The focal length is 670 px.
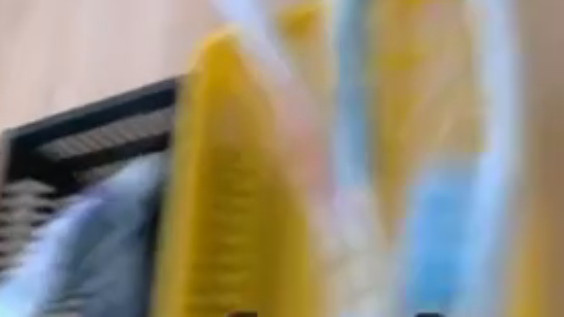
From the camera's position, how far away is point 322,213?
0.666 ft

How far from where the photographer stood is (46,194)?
30.3 centimetres

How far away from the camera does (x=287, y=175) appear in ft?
0.86

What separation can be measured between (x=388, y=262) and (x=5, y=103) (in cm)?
30.8

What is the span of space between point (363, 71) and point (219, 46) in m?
0.06

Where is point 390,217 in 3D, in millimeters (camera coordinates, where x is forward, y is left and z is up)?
(198, -32, -18)

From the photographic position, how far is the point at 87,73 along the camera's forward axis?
379 millimetres

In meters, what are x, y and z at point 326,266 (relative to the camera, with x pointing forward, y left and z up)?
(0.199, -0.013, -0.033)

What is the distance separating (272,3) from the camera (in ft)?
1.05

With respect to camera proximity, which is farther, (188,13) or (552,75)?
(188,13)

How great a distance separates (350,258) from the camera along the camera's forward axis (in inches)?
7.68

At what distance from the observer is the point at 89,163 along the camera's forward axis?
0.993ft

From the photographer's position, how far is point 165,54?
347 mm

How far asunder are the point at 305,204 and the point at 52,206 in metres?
0.12

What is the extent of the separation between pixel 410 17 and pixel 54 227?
6.17 inches

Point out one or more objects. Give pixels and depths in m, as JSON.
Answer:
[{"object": "yellow basket", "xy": [235, 165], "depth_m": 0.241}]

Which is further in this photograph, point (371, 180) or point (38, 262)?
point (38, 262)

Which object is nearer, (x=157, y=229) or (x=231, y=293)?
(x=231, y=293)
